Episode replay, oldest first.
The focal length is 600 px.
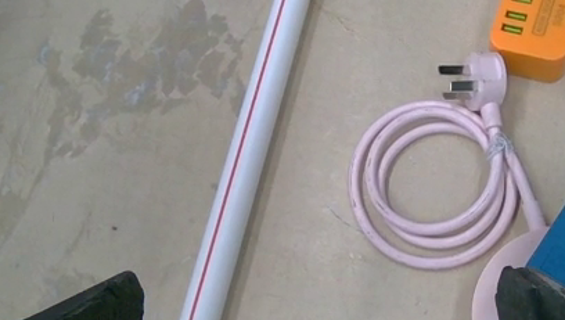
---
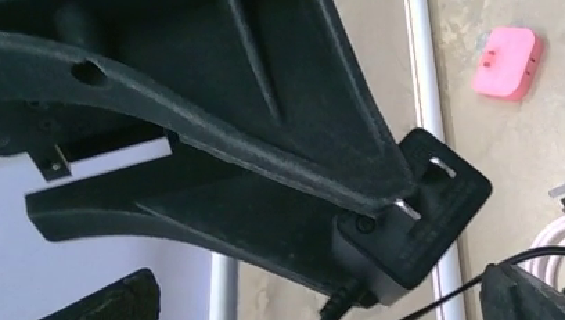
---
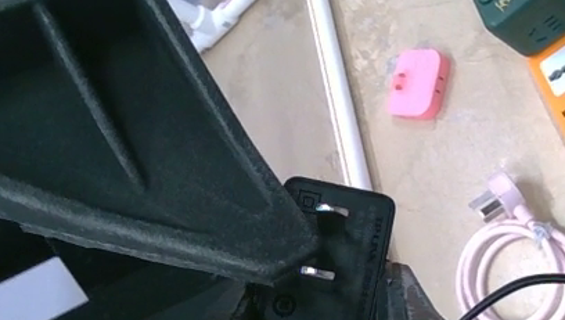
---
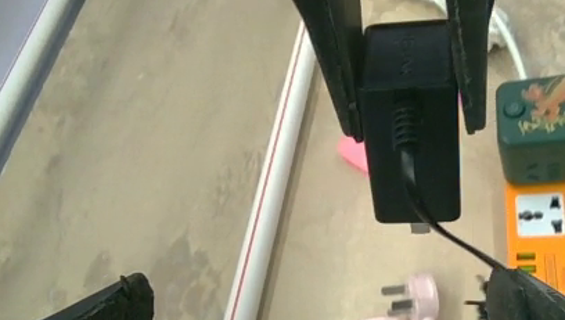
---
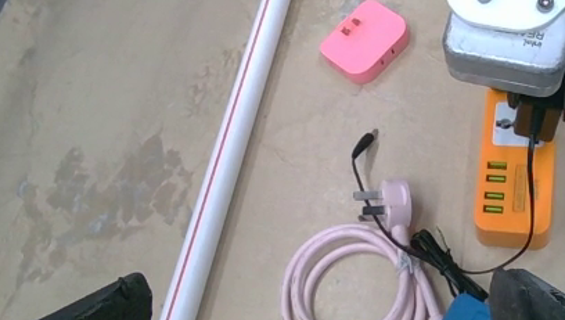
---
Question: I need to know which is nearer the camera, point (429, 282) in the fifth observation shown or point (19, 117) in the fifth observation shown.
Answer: Point (429, 282) in the fifth observation shown.

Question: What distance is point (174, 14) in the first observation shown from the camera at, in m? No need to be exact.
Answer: 0.49 m.

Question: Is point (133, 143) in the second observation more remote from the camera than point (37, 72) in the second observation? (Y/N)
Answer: Y.

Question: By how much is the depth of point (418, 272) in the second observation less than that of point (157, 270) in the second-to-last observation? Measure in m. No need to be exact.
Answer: 0.43 m.

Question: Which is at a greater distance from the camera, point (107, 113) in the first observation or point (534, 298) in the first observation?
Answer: Point (107, 113) in the first observation.

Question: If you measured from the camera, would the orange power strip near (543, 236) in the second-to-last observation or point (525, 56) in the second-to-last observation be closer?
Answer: The orange power strip near (543, 236) in the second-to-last observation.

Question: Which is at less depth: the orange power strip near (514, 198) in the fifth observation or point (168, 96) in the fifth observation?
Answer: The orange power strip near (514, 198) in the fifth observation.

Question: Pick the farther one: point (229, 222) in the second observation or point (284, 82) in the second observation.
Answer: Point (229, 222) in the second observation.

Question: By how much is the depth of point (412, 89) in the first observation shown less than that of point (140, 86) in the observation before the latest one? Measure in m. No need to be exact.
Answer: 0.30 m.

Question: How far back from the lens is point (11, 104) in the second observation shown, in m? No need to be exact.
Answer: 0.18 m.

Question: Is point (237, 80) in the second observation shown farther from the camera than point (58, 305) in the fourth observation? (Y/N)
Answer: N.

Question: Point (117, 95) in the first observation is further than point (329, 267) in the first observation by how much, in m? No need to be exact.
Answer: 0.10 m.

